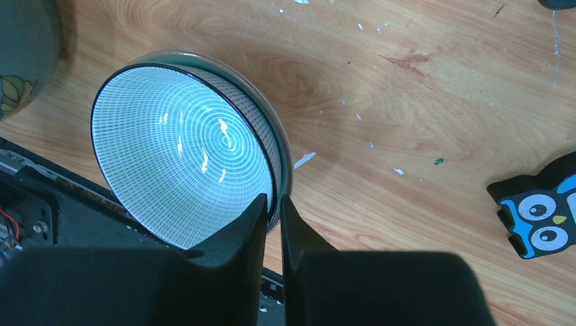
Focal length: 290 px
I need to line up with the large white bowl at (187, 151). How far sideways? Answer in cm.
Answer: I'd say 6 cm to the left.
Is the owl block to your left, gripper-wise? Write 1 for yes and 0 for no.
Answer: 0
Please estimate how far the large white bowl at (187, 151) lies ahead of the gripper tips along its pointing axis. Answer in cm.
Answer: 5 cm along the approach axis.
How far does the owl block lie from the point of view of this shot? Answer in cm.
Answer: Somewhere near 16 cm.
